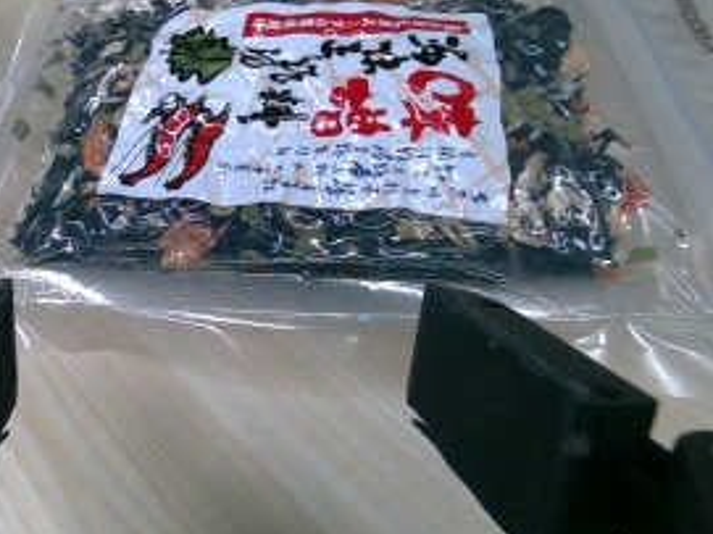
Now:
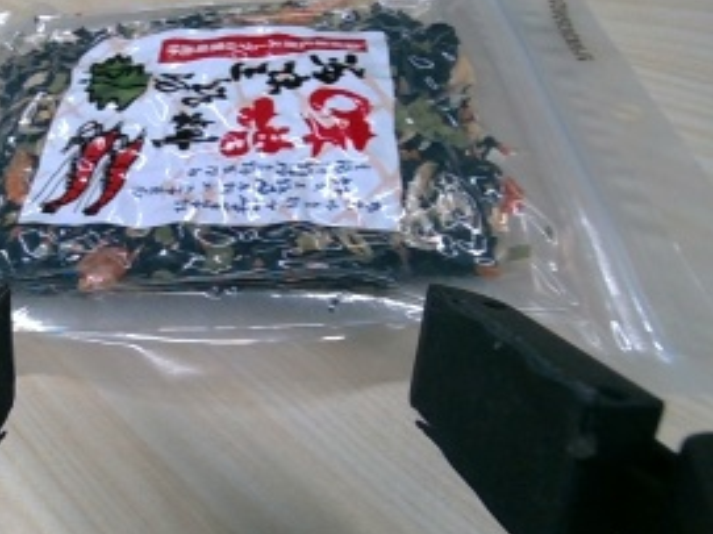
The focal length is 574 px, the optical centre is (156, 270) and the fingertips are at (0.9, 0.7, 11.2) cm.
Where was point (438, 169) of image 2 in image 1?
[549, 161]
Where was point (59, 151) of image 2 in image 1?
[138, 122]
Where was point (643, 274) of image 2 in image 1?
out of view
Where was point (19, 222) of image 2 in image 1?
[97, 193]
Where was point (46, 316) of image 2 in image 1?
[124, 291]
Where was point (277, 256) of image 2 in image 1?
[374, 243]
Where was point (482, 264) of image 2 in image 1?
[600, 264]
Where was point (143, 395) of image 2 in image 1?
[223, 378]
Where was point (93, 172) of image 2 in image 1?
[175, 145]
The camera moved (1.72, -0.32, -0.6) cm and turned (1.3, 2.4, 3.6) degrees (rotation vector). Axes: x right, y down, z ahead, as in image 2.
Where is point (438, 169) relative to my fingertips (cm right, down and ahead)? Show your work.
Same point in image 1: (549, 161)
Lens distortion: small
Corrected for the turn = (549, 161) rotated by (-1.3, -2.4, -3.6) degrees = (506, 154)
Parallax in x = 506 - 438 = 68 px
Pixels from centre = 506 - 156 = 350 px
Depth = (focal length · move right - pixels from centre · move ahead) / parallax = (574 · 1.72 - 350 · (-0.6)) / 68 = (987.28 - (-210)) / 68 = 1197.28 / 68 = 17.6 cm
Right of the camera = (x - centre x) · depth / focal length = (438 - 156) · 17.6 / 574 = 8.6 cm
Down from the camera = (y - centre y) · depth / focal length = (169 - 270) · 17.6 / 574 = -3.1 cm
Offset = (right, down, depth) - fingertips = (8.6, -3.1, 17.6) - (0.9, 0.7, 11.2) = (7.7, -3.8, 6.4) cm
Between the fingers? no
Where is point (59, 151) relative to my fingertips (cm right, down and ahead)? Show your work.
Same point in image 1: (138, 122)
Lens distortion: small
Corrected for the turn = (138, 122) rotated by (-1.3, -2.4, -3.6) degrees = (105, 138)
Parallax in x = 105 - 59 = 46 px
Pixels from centre = 105 - 156 = -51 px
Depth = (focal length · move right - pixels from centre · move ahead) / parallax = (574 · 1.72 - (-51) · (-0.6)) / 46 = (987.28 - 30.6) / 46 = 956.68 / 46 = 20.8 cm
Right of the camera = (x - centre x) · depth / focal length = (59 - 156) · 20.8 / 574 = -3.5 cm
Down from the camera = (y - centre y) · depth / focal length = (151 - 270) · 20.8 / 574 = -4.3 cm
Offset = (right, down, depth) - fingertips = (-3.5, -4.3, 20.8) - (0.9, 0.7, 11.2) = (-4.4, -5.0, 9.6) cm
Between the fingers? no
